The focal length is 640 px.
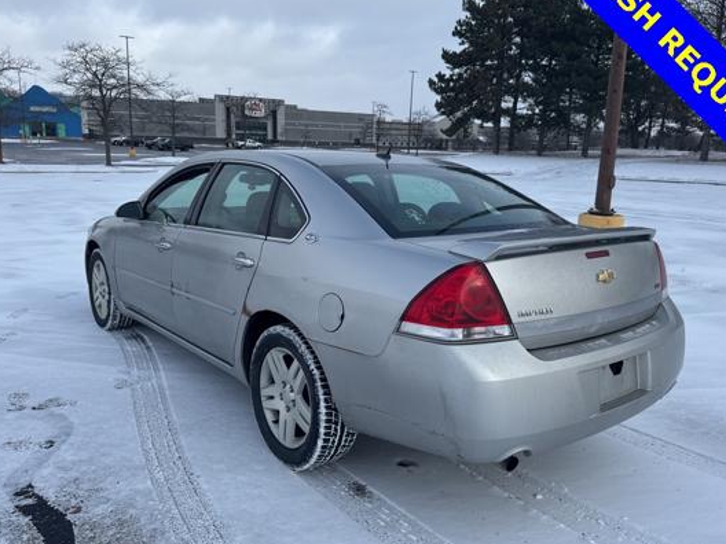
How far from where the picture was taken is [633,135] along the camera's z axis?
190 ft

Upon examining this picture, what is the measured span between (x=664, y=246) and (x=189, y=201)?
8062mm

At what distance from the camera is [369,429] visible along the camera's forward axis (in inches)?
105

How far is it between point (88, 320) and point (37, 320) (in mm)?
407

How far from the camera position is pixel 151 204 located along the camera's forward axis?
4.53 m

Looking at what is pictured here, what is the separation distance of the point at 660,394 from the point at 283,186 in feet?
6.84

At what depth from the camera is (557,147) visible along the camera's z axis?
2552 inches

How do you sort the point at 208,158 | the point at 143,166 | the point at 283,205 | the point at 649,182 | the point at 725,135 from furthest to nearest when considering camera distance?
the point at 143,166 → the point at 649,182 → the point at 208,158 → the point at 283,205 → the point at 725,135

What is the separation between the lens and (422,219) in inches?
120

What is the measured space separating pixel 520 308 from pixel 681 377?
2.59m

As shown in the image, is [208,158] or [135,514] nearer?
[135,514]

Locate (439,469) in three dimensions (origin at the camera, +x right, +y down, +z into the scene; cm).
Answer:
(38, 98, 317)

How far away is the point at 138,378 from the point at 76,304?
2.23 m

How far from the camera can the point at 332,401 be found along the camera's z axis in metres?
2.84

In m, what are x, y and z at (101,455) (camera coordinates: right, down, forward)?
(-1.30, 0.91, 3.21)

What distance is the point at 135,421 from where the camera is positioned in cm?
360

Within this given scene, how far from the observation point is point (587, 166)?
3773 cm

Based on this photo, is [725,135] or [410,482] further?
[410,482]

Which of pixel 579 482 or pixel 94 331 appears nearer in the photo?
pixel 579 482

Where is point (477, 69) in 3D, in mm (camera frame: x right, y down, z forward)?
(8771, -15470, 49036)

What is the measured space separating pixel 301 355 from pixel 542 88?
48520 mm

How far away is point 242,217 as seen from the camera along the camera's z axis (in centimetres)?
355

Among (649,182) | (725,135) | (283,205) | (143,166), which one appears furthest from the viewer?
(143,166)
